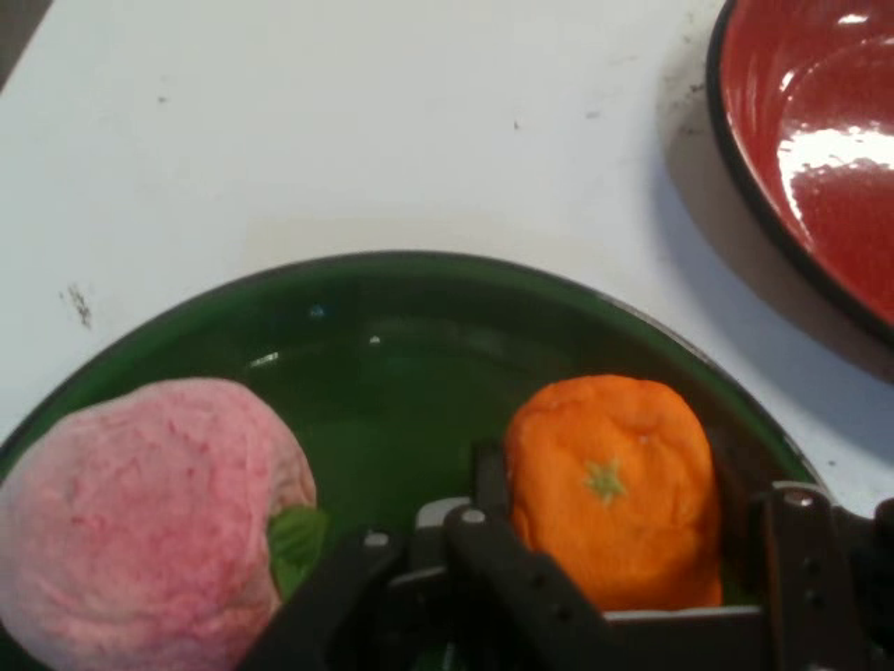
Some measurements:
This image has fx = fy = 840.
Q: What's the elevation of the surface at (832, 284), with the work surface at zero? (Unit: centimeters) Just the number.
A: 3.3
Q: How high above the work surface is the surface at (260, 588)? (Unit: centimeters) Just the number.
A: 4.2
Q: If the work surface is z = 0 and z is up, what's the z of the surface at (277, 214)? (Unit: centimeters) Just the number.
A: 0.0
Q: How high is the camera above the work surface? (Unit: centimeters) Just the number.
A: 22.4
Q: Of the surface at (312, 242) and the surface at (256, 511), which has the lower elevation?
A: surface at (312, 242)
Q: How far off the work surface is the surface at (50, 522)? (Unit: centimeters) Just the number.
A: 5.4
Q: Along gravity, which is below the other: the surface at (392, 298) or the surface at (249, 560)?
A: surface at (392, 298)
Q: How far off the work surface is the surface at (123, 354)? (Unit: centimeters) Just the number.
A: 3.1
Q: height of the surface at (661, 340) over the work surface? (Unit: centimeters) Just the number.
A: 3.0
